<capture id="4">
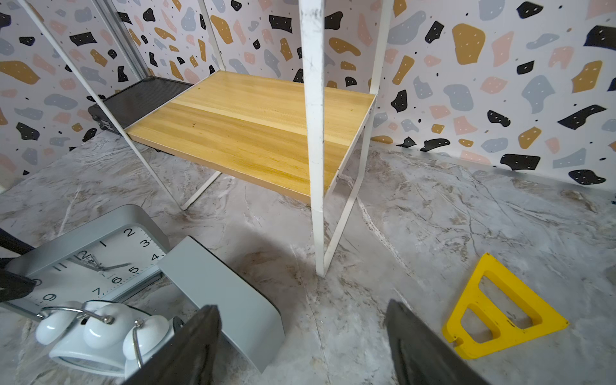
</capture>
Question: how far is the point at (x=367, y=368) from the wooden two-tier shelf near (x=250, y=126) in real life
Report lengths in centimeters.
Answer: 30.0 centimetres

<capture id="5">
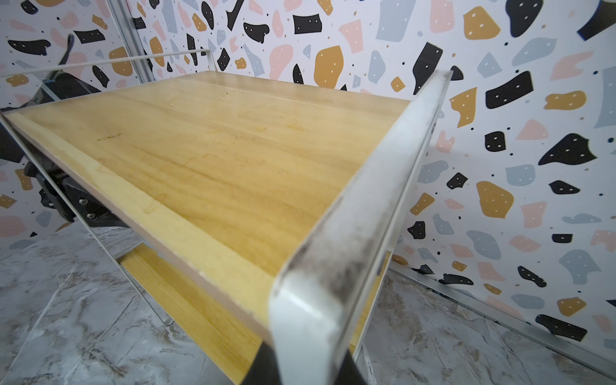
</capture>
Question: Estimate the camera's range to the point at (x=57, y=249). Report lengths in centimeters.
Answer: 49.0 centimetres

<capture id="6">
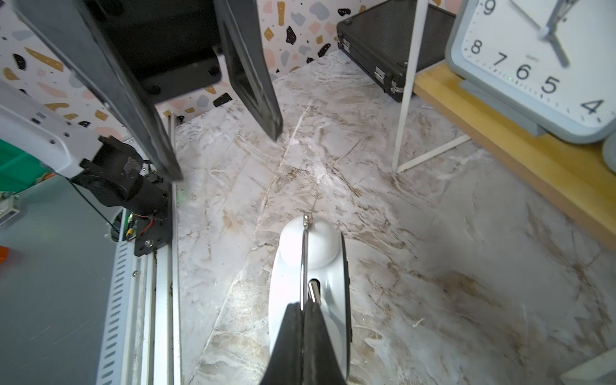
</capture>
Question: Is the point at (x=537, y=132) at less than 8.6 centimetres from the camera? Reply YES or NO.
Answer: NO

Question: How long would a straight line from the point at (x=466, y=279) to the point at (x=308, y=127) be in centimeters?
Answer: 37.3 centimetres

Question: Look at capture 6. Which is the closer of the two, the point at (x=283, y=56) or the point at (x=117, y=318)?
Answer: the point at (x=117, y=318)

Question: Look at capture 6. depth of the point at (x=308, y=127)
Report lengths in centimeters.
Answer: 48.5 centimetres

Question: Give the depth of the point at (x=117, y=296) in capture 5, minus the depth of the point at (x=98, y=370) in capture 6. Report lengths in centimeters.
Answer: 9.0 centimetres

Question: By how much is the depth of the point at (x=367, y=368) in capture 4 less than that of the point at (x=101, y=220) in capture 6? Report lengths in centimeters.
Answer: 23.3 centimetres

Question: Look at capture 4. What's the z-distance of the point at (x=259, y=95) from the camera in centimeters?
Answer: 32.7 centimetres

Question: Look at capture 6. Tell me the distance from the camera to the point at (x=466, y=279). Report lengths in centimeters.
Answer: 27.2 centimetres

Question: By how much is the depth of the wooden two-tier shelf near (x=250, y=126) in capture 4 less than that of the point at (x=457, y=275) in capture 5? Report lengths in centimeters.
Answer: 14.1 centimetres

